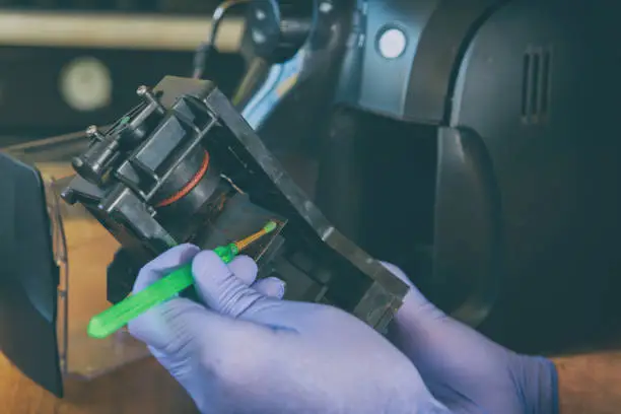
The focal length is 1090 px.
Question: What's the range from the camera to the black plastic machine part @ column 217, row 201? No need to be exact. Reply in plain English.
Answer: Estimated at 0.58 metres.

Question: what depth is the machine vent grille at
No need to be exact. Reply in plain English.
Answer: 0.69 metres from the camera.

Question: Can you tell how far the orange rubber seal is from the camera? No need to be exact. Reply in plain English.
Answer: Close to 0.55 metres.

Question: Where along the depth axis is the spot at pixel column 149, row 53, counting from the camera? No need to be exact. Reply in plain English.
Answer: That's 1.00 metres.

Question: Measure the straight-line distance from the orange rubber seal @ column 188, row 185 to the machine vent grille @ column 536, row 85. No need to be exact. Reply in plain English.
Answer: Approximately 0.26 metres.

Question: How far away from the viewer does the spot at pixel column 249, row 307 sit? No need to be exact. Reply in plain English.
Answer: Somewhere near 0.55 metres.

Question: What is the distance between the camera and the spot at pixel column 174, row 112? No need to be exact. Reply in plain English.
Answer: 0.54 metres.

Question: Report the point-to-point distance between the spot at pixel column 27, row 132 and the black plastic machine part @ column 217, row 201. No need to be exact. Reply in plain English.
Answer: About 0.47 metres apart.

